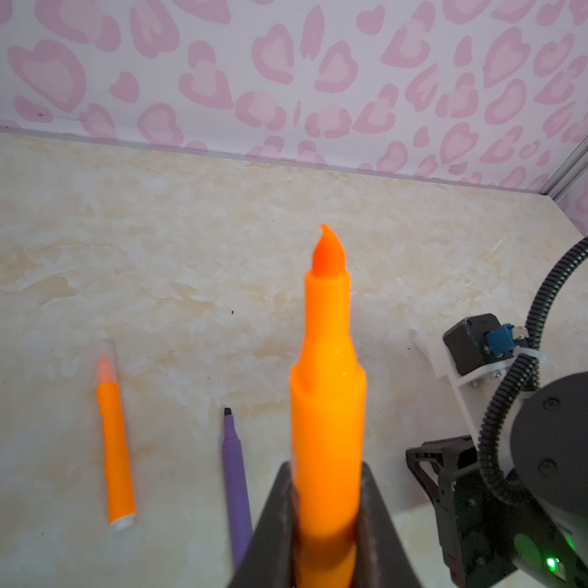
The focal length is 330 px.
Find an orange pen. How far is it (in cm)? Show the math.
Position in the image: (313, 376)
Opposite edges: (291, 406), (364, 406)
Span in the image = 364 − 291 = 73 px
True span ≈ 1.4 cm
Distance from the camera = focal length × true span ÷ span in the image = 330 × 1.4 ÷ 73 = 6.3 cm
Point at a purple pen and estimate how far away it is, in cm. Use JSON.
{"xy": [234, 476], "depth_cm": 24.9}
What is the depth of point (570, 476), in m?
0.113
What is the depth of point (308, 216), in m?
0.459
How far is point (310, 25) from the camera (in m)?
0.419
